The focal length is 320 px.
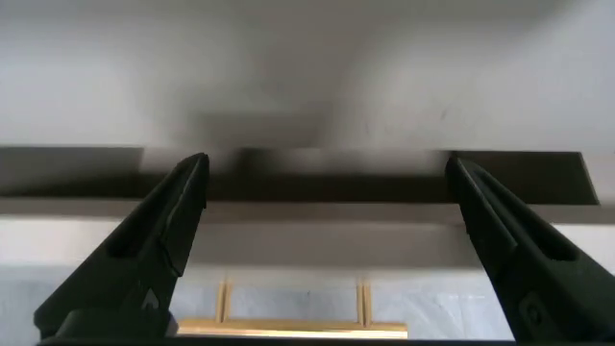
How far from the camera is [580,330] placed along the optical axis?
64mm
